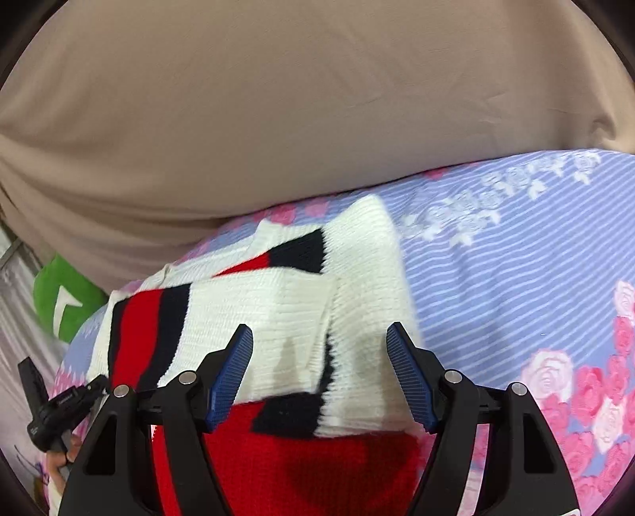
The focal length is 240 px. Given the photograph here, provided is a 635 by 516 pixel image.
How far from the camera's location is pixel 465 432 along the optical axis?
0.047 m

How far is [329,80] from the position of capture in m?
0.164

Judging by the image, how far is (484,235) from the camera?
143mm

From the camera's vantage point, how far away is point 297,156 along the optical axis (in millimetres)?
223

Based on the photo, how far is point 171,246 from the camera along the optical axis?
0.387 m

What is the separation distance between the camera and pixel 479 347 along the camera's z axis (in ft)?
0.353

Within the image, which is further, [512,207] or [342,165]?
[342,165]

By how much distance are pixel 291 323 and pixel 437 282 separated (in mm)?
96

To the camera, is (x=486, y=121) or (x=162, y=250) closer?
(x=486, y=121)

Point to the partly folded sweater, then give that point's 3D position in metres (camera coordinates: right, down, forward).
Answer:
(278, 310), at (-0.025, 0.027, 0.151)

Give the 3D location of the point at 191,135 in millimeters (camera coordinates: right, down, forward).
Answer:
(-124, -128, 193)

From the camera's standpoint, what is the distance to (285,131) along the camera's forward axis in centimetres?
20.2

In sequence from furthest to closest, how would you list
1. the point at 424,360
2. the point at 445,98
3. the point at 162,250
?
1. the point at 162,250
2. the point at 445,98
3. the point at 424,360

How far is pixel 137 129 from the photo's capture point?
174 mm

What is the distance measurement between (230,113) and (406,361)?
230 millimetres

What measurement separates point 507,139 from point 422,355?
0.250 meters

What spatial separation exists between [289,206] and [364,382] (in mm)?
222

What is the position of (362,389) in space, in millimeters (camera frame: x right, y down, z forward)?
(23, 64, 115)
